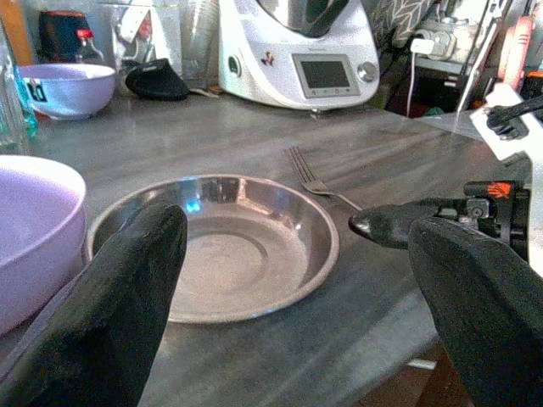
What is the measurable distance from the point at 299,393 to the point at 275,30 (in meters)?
0.571

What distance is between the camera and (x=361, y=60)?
651 millimetres

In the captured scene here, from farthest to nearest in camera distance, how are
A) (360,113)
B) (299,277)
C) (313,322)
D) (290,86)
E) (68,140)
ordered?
(360,113) > (290,86) > (68,140) > (299,277) > (313,322)

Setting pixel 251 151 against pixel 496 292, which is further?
pixel 251 151

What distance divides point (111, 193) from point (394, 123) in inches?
18.74

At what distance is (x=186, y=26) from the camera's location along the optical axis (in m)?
0.675

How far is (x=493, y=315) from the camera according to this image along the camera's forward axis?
0.065 metres

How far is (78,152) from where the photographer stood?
1.312 feet

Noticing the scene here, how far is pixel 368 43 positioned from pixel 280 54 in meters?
0.208

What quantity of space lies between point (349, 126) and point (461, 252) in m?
0.513

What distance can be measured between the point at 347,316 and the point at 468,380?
0.453 ft

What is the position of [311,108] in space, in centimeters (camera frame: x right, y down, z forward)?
(6.1, -15.9, 58.1)

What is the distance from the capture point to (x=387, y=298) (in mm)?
223

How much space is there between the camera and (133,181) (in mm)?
342

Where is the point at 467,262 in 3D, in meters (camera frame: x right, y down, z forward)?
(0.041, 0.013, 0.074)

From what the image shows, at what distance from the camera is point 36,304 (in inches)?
6.53

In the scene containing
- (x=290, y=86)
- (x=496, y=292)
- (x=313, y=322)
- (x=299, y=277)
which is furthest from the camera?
(x=290, y=86)

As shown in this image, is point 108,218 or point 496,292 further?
point 108,218

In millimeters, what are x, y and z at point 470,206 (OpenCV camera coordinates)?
(123, 3, 214)

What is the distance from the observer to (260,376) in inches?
6.71

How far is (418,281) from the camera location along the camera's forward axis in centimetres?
9.7

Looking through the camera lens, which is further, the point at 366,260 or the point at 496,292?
the point at 366,260

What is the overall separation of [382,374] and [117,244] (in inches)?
6.59
